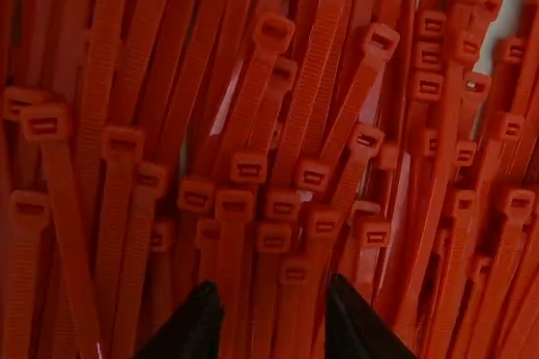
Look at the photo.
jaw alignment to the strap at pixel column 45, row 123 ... 5 centimeters left, then 4 centimeters up
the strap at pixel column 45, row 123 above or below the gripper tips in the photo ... above
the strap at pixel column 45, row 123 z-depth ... 8 centimeters
